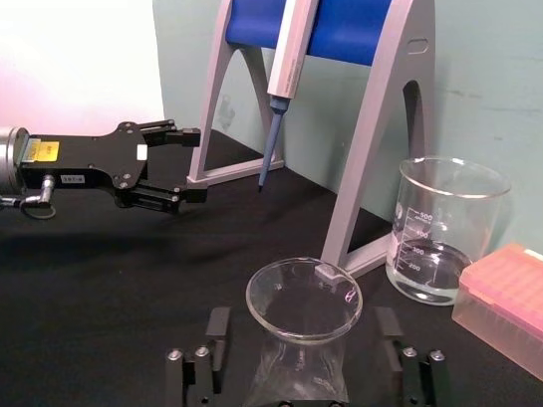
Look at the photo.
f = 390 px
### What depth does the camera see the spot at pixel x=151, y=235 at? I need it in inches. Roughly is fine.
About 18 inches

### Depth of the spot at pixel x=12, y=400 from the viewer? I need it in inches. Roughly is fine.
About 11 inches

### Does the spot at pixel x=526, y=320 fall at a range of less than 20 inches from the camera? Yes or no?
Yes

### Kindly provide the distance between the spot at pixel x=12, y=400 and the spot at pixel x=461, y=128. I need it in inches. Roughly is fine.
About 17 inches

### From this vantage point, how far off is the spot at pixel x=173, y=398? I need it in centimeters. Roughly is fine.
About 13 centimeters

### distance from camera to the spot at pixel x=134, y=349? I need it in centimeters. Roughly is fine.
About 31 centimeters

